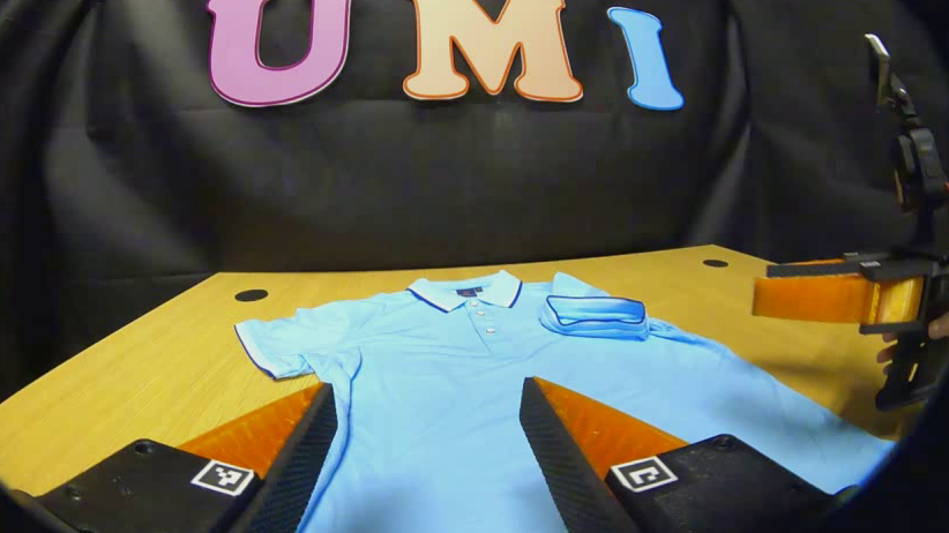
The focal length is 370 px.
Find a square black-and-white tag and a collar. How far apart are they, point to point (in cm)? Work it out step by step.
Square black-and-white tag: at (226, 479), depth ≈ 5.9 cm
Collar: at (499, 285), depth ≈ 48.9 cm
Offset across the image ≈ 14.5 cm
Depth offset = 48.9 - 5.9 = 43.0 cm
Total distance = √(offset across the image² + depth offset²) = √(14.5² + 43.0²) = 45.4 cm
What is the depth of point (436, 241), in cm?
64.5
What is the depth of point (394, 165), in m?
0.613
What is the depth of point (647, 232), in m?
0.672
